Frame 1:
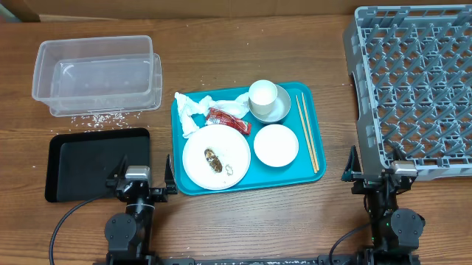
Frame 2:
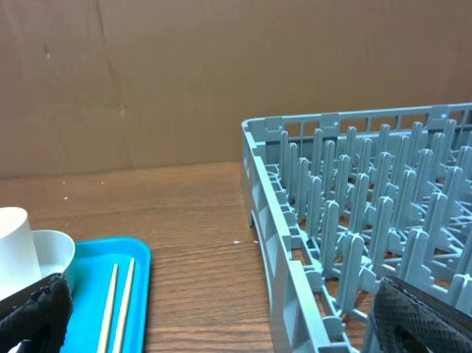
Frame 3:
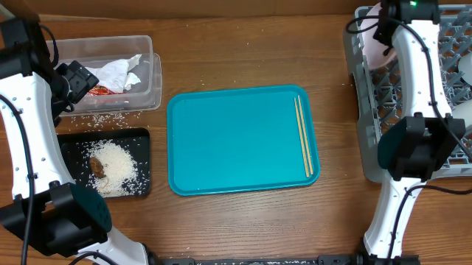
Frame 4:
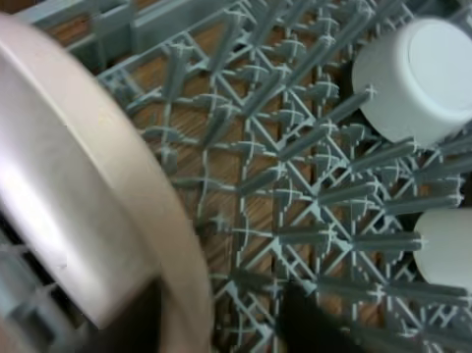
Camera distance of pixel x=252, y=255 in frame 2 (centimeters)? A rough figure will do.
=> Roughly 39 cm.
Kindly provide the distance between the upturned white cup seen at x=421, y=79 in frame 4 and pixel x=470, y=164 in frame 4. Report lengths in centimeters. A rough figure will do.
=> Roughly 9 cm.
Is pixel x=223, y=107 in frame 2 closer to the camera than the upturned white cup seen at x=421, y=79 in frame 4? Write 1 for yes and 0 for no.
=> 0
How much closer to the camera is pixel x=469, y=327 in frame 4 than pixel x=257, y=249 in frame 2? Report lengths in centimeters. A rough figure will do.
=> 9 cm.
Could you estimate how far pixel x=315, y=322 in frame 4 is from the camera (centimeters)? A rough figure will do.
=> Roughly 7 cm.
